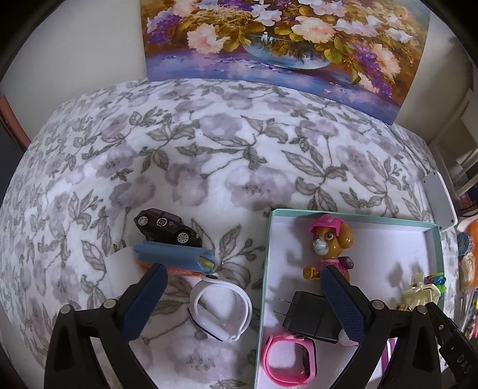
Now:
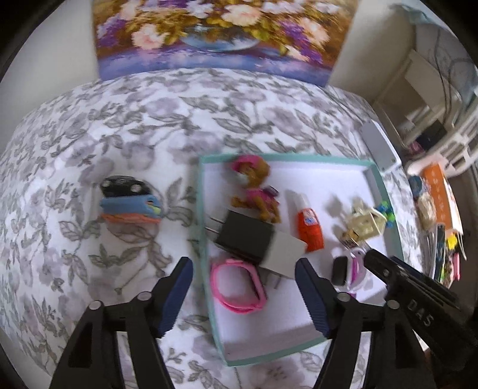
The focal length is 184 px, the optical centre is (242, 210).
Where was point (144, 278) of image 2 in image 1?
[180, 337]
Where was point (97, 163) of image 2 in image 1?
[134, 182]
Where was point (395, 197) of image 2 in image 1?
[444, 259]
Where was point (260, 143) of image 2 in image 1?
[334, 193]
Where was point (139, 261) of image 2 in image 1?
[175, 318]
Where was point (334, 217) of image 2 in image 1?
[394, 287]
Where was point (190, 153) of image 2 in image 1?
[253, 194]
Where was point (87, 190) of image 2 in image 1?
[119, 213]
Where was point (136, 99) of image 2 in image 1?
[188, 109]
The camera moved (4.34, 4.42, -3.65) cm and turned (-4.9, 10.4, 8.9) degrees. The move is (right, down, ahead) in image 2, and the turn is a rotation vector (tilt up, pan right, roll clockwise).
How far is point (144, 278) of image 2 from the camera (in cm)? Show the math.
Match in image 1: (180, 337)
Lens distortion: too large to triangulate
Depth by eye ≈ 17.7 cm
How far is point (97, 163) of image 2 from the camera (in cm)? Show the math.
Match in image 1: (134, 182)
Lens distortion: too large to triangulate
Depth by eye ≈ 21.2 cm
